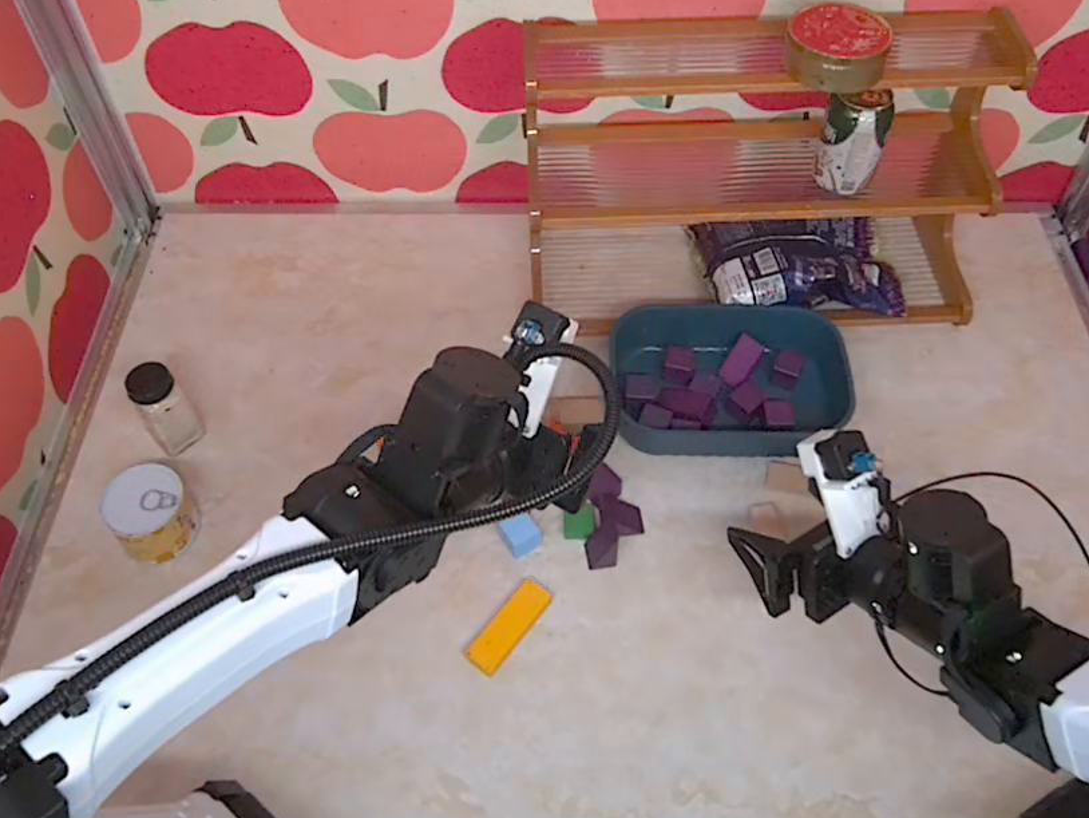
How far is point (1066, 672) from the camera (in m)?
0.615
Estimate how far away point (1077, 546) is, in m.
0.708
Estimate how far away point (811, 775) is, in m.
0.819
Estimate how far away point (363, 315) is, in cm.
112.9
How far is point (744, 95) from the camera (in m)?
1.158
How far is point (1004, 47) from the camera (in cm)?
97.9
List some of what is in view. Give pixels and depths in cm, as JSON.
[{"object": "yellow long block", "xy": [522, 611], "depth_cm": 90.3}, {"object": "small green white bottle", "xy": [855, 130], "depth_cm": 96.0}, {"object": "purple snack bag", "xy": [745, 263], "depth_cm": 108.6}, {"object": "wooden three-tier shelf", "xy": [674, 165], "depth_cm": 121.1}, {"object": "red lidded tin can", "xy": [844, 47], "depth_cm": 90.5}, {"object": "glass jar black lid", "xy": [153, 386], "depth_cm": 94.4}]
